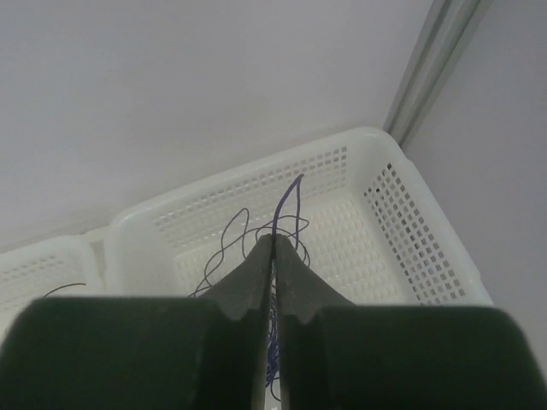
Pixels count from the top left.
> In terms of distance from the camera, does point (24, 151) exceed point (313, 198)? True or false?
false
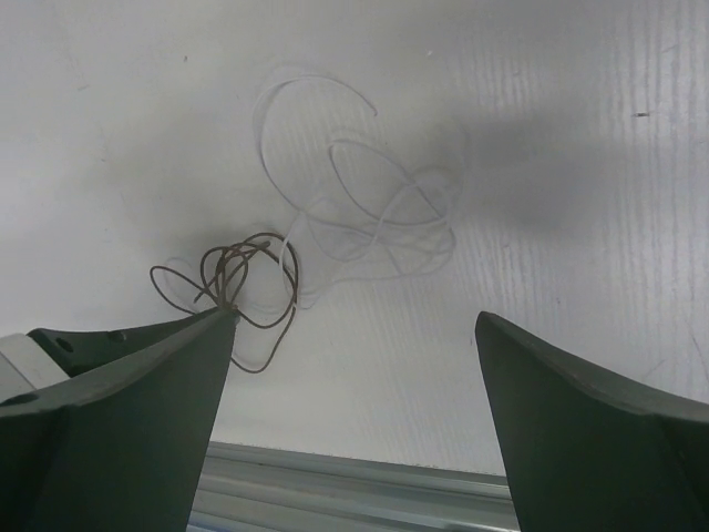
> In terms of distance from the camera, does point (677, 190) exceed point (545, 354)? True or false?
true
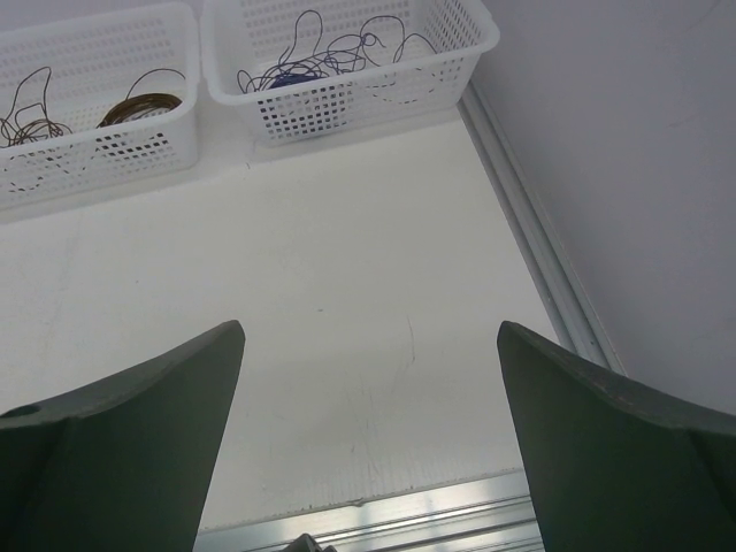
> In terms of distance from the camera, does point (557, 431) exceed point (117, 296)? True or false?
false
